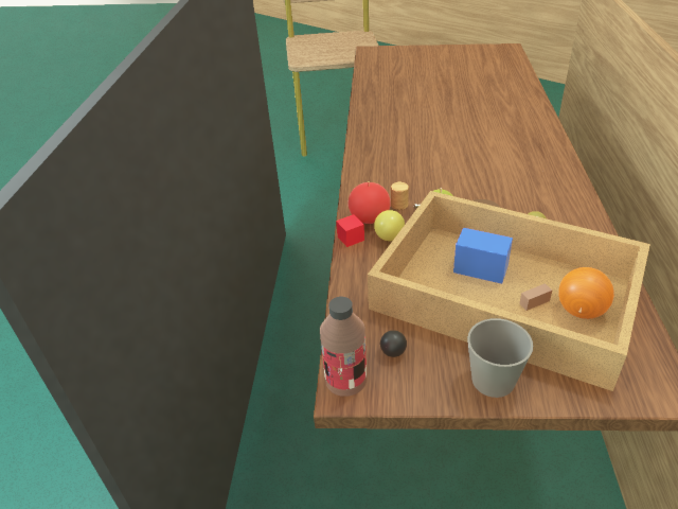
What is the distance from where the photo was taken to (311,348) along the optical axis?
1918 millimetres

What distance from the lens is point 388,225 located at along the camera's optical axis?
1.044 meters

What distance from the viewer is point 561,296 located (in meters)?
0.880

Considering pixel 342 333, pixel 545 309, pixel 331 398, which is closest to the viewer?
pixel 342 333

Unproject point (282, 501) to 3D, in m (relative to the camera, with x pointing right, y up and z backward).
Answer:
(-0.146, -0.639, -1.516)

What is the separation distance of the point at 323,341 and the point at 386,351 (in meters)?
0.124

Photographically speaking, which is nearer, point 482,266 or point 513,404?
point 513,404

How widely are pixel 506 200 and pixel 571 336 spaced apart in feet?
1.466

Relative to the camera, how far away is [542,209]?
3.719ft

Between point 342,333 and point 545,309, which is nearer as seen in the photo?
point 342,333

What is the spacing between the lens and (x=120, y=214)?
3.052ft

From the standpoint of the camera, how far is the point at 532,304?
91.5 cm

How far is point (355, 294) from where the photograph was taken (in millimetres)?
975

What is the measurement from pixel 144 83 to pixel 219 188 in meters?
0.467

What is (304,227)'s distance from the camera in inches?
96.21

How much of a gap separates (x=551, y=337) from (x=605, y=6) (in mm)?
1195

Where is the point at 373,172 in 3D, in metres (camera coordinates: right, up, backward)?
(0.076, 0.180, -1.275)
